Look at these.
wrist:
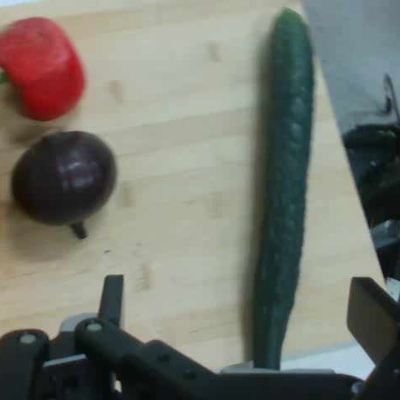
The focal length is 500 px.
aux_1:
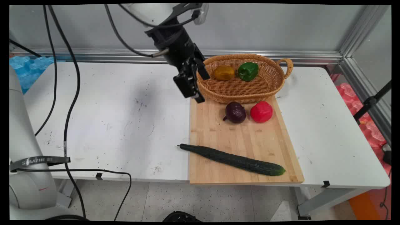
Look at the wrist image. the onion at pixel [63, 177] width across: 71 mm
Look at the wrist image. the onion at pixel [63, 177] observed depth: 362 mm
